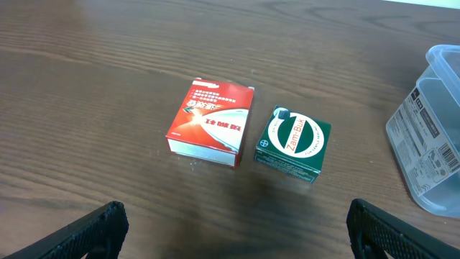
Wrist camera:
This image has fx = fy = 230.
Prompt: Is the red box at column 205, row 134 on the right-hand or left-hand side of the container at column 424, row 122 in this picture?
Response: left

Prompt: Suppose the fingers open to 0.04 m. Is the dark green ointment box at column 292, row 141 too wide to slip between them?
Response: yes

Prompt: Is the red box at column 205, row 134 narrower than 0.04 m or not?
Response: no

